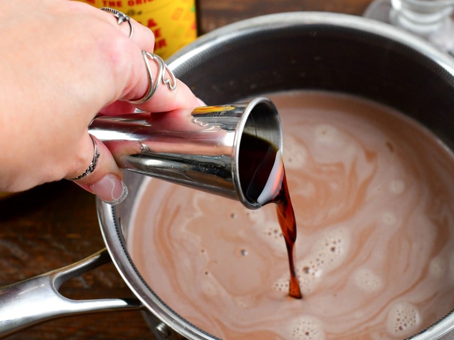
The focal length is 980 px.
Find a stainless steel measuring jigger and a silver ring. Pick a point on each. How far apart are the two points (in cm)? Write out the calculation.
Stainless steel measuring jigger: at (192, 145), depth: about 39.1 cm
Silver ring: at (158, 78), depth: about 40.5 cm
Offset in the image plane: about 3.2 cm
Depth offset = 40.5 - 39.1 = 1.4 cm
Total distance = sqrt(offset in the image plane^2 + depth offset^2) = sqrt(3.2^2 + 1.4^2) = 3.5 cm
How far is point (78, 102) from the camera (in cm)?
37.4
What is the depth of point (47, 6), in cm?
38.8
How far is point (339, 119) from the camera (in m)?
0.58
